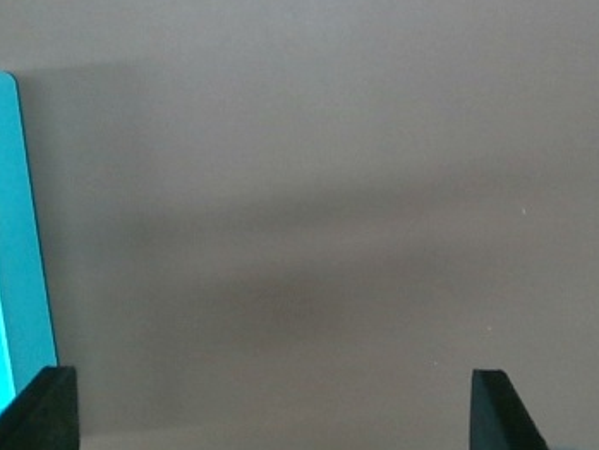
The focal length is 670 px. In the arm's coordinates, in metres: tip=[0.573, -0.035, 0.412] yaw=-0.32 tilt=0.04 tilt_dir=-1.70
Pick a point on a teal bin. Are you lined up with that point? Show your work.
Teal bin: at (7, 227)
Where the gripper would land: (303, 144)
Error right in the picture ≈ -0.215 m
Error up in the picture ≈ -0.047 m
Picture right, in the arm's axes = (cos(yaw), sin(yaw)) = (cos(-0.32), sin(-0.32)) = (0.949, -0.315)
Picture up, in the arm's axes = (-sin(yaw), cos(yaw)) = (0.315, 0.949)
Move = error right * picture right + error up * picture up = -0.215 * (0.949, -0.315) + (-0.047) * (0.315, 0.949) = (-0.219, 0.023) m
New position = tip + move = (0.573, -0.035) + (-0.219, 0.023) = (0.354, -0.012) m
Length of the move = sqrt((-0.219)^2 + 0.023^2) = 0.220 m
Lined up (within 0.02 m)? 0.220 >= 0.02, so no
